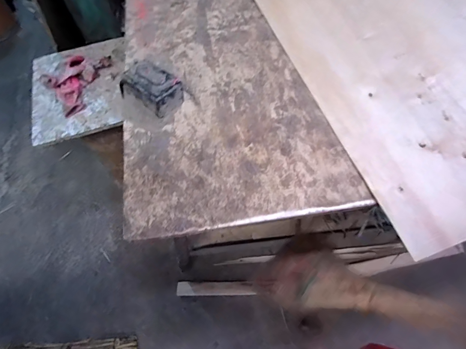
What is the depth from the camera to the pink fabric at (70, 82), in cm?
109.3
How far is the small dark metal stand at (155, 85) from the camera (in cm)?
62.1
